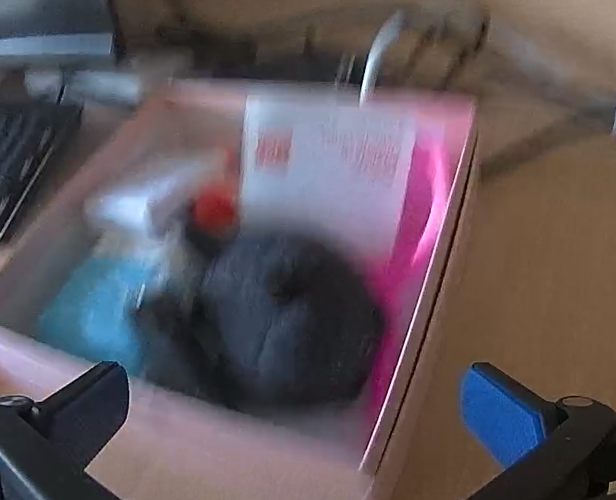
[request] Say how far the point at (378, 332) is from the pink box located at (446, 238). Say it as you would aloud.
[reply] two inches
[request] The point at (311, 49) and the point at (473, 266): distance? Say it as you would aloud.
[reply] nine inches
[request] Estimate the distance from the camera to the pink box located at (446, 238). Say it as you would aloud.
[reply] nine inches
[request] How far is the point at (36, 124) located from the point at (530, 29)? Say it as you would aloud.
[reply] fifteen inches
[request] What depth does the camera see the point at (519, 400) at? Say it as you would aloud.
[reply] four inches
